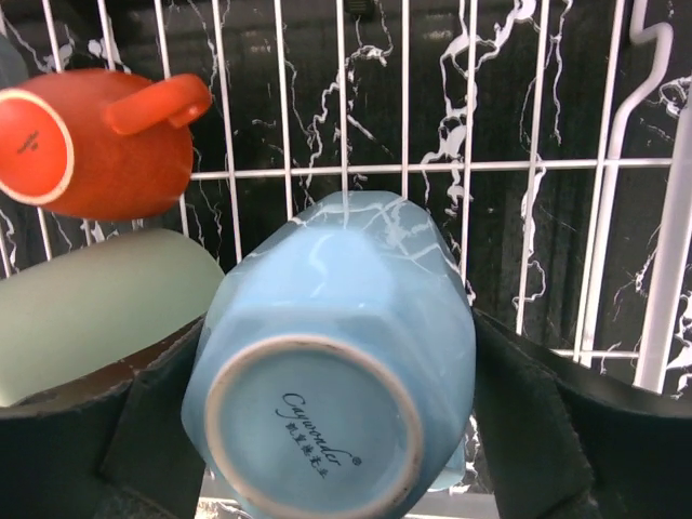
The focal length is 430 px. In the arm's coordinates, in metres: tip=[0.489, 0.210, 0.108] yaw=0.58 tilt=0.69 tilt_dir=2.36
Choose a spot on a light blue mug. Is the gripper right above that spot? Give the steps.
Light blue mug: pixel (335, 368)
Going straight down, the gripper lands at: (345, 319)
Error right in the image ≈ 0.010 m, after correcting for the viewing angle (in raw pixels, the point is left of the landing spot)
Error up in the image ≈ 0.012 m, after correcting for the viewing angle (in raw pixels, the point is below the landing spot)
Image right, in the arm's axes = (cos(yaw), sin(yaw)) = (cos(0.58), sin(0.58)) = (0.836, 0.548)
Image up, in the arm's axes = (-sin(yaw), cos(yaw)) = (-0.548, 0.836)
Move = error right × image right + error up × image up = 0.010 × (0.836, 0.548) + 0.012 × (-0.548, 0.836) = (0.002, 0.016) m
Target = tip + move = (0.489, 0.210) + (0.002, 0.016) = (0.491, 0.226) m
Distance to move = √(0.002² + 0.016²) = 0.016 m
Lined up (within 0.02 m)? 0.016 < 0.02, so yes
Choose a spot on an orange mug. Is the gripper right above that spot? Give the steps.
Orange mug: pixel (92, 146)
Going straight down, the gripper lands at: (345, 319)
Error right in the image ≈ -0.087 m
Error up in the image ≈ 0.061 m
Image right, in the arm's axes = (cos(yaw), sin(yaw)) = (cos(0.58), sin(0.58)) = (0.836, 0.548)
Image up, in the arm's axes = (-sin(yaw), cos(yaw)) = (-0.548, 0.836)
Move = error right × image right + error up × image up = -0.087 × (0.836, 0.548) + 0.061 × (-0.548, 0.836) = (-0.106, 0.003) m
Target = tip + move = (0.489, 0.210) + (-0.106, 0.003) = (0.383, 0.213) m
Distance to move = √((-0.106)² + 0.003²) = 0.106 m
Lined up (within 0.02 m)? 0.106 ≥ 0.02, so no
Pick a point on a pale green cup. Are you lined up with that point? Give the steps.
Pale green cup: pixel (97, 308)
Going straight down, the gripper lands at: (345, 319)
Error right in the image ≈ -0.079 m
Error up in the image ≈ 0.007 m
Image right, in the arm's axes = (cos(yaw), sin(yaw)) = (cos(0.58), sin(0.58)) = (0.836, 0.548)
Image up, in the arm's axes = (-sin(yaw), cos(yaw)) = (-0.548, 0.836)
Move = error right × image right + error up × image up = -0.079 × (0.836, 0.548) + 0.007 × (-0.548, 0.836) = (-0.070, -0.037) m
Target = tip + move = (0.489, 0.210) + (-0.070, -0.037) = (0.419, 0.173) m
Distance to move = √((-0.070)² + (-0.037)²) = 0.079 m
Lined up (within 0.02 m)? 0.079 ≥ 0.02, so no
